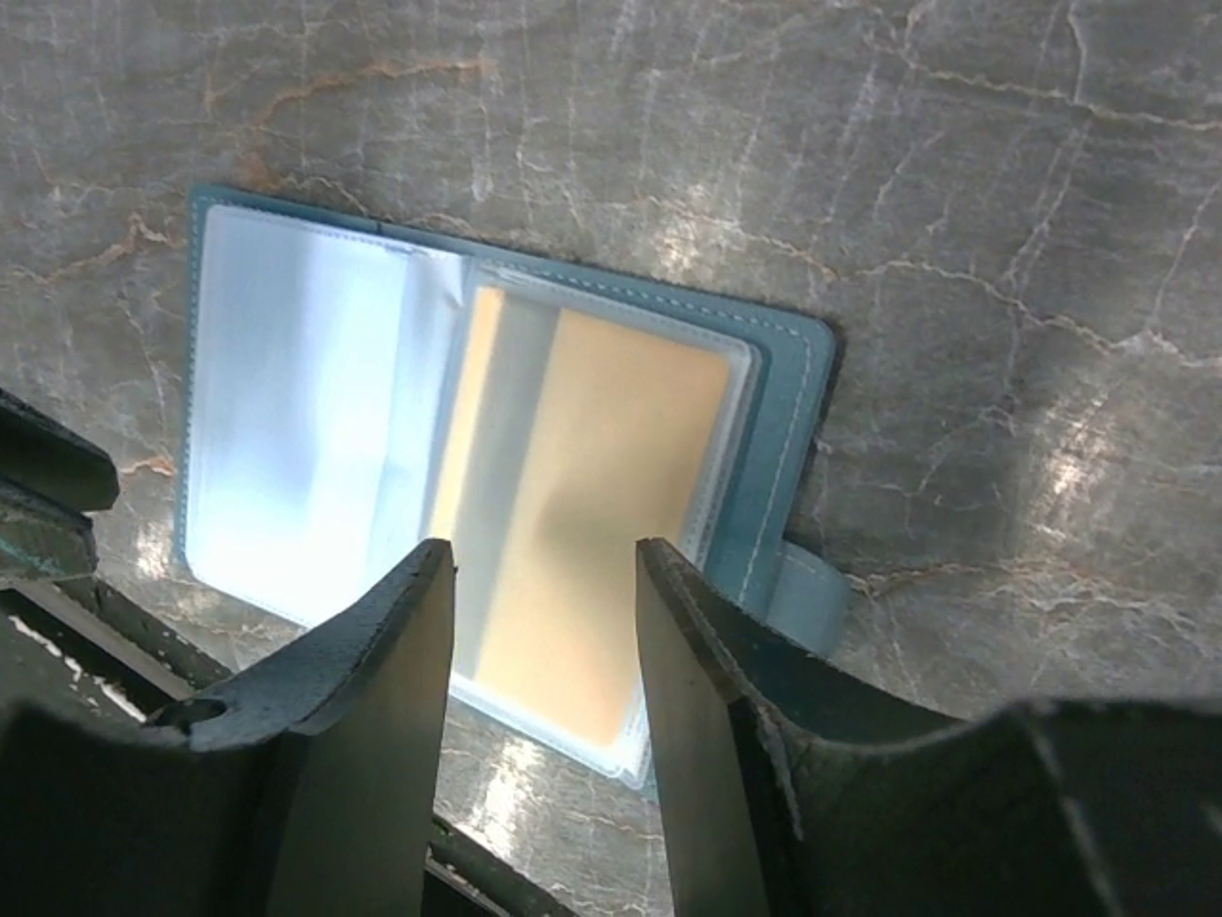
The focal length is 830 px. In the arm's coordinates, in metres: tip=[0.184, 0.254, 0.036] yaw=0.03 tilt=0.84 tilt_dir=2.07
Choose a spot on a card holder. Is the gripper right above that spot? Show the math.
Card holder: pixel (535, 409)
Spot straight below the gripper: (602, 526)
Gap right in the image ≈ -0.015 m
Gap up in the image ≈ 0.024 m
Image right, in the arm's axes = (cos(yaw), sin(yaw)) = (cos(0.03), sin(0.03)) = (1.000, 0.030)
Image up, in the arm's axes = (-sin(yaw), cos(yaw)) = (-0.030, 1.000)
Move = gap right × image right + gap up × image up = -0.015 × (1.000, 0.030) + 0.024 × (-0.030, 1.000) = (-0.016, 0.024) m
New position = tip + move = (0.184, 0.254) + (-0.016, 0.024) = (0.168, 0.278) m
Distance to move = √((-0.016)² + 0.024²) = 0.029 m
Lined up (within 0.02 m)? 0.029 ≥ 0.02, so no
